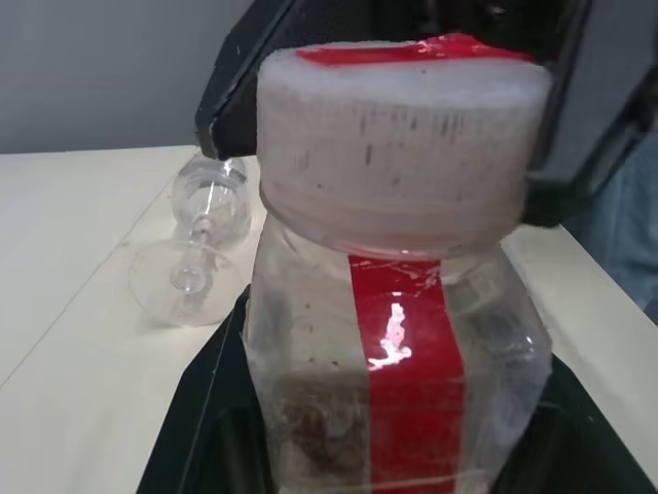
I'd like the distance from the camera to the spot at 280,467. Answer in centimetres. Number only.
6.1
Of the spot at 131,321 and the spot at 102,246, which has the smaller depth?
spot at 131,321
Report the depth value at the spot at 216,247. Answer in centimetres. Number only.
34.7
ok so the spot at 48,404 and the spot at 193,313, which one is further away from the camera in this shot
spot at 193,313
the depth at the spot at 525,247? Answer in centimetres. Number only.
34.5
